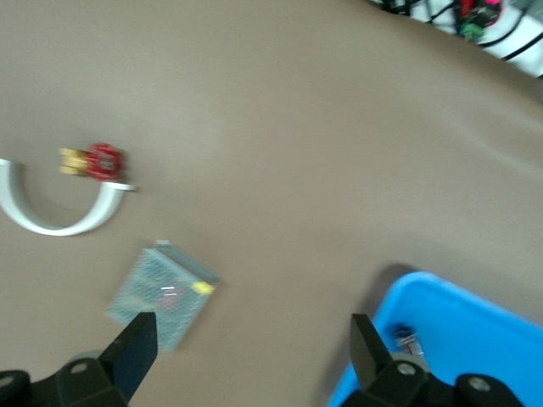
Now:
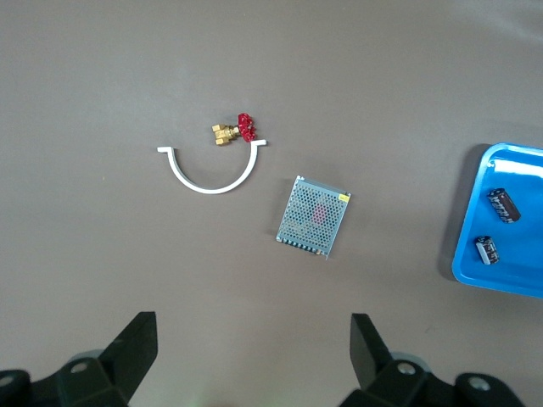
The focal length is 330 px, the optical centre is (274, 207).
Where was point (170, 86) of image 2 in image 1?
[31, 84]
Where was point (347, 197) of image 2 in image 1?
[211, 286]
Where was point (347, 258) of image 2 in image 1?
[201, 359]
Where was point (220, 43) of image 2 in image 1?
[106, 49]
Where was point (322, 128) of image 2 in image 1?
[208, 189]
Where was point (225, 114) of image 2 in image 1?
[90, 137]
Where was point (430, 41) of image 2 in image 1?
[367, 119]
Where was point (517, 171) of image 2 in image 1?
[436, 313]
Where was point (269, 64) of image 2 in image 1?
[161, 91]
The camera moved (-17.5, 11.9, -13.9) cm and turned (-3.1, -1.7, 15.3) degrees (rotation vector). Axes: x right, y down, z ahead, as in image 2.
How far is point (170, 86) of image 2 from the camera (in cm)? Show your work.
Same point in image 1: (31, 84)
Lens distortion: small
With the camera's turn undone = (31, 84) rotated by (3.1, 1.7, -15.3) degrees = (16, 134)
Disparity in x = 16 - 170 = -154 px
Pixels from centre = 16 - 274 = -258 px
Depth = (focal length * move right - pixels from centre * move ahead) / disparity = (330 * (-17.5) - (-258) * (-13.9)) / (-154) = (-5775 - 3586.2) / (-154) = -9361.2 / (-154) = 60.8 cm
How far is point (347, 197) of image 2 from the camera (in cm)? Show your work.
Same point in image 1: (211, 286)
Lens distortion: small
With the camera's turn undone = (211, 286) rotated by (3.1, 1.7, -15.3) degrees = (242, 279)
Disparity in x = 242 - 347 = -105 px
Pixels from centre = 242 - 274 = -32 px
Depth = (focal length * move right - pixels from centre * move ahead) / disparity = (330 * (-17.5) - (-32) * (-13.9)) / (-105) = (-5775 - 444.8) / (-105) = -6219.8 / (-105) = 59.2 cm
